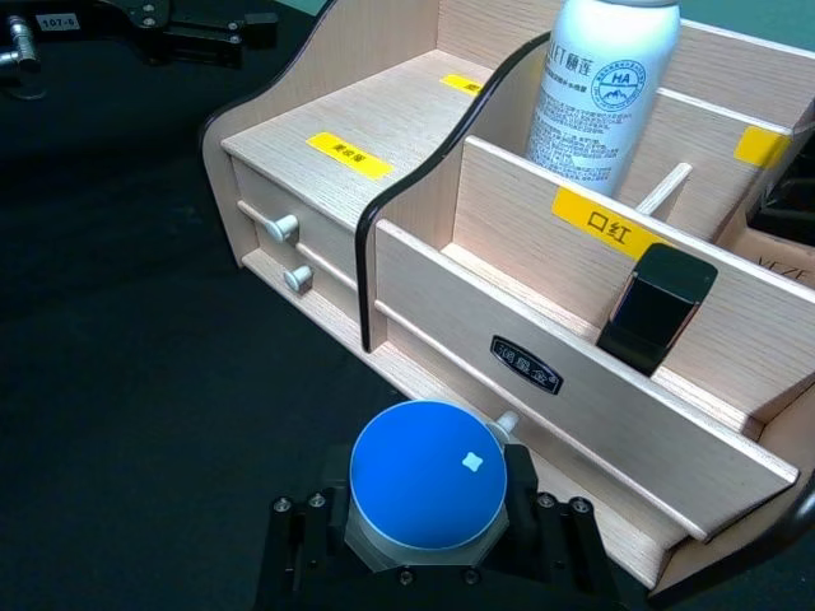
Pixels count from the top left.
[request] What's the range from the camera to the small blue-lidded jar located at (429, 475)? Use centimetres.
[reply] I'd estimate 16.2 cm.
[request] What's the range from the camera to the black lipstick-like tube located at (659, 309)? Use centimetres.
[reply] I'd estimate 14.0 cm.
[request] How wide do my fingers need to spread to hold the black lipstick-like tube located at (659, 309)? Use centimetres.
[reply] 1.8 cm
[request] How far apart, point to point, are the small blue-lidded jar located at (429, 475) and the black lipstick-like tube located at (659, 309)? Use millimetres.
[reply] Looks like 86 mm.
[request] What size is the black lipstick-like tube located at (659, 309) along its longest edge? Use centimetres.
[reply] I make the black lipstick-like tube located at (659, 309) about 3.8 cm.
